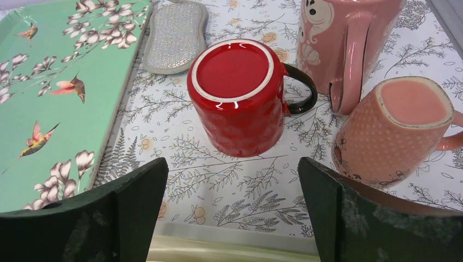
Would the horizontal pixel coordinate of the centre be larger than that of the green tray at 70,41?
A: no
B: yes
B
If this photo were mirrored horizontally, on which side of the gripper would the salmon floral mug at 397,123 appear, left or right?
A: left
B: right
A
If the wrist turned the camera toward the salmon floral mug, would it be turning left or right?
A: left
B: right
B
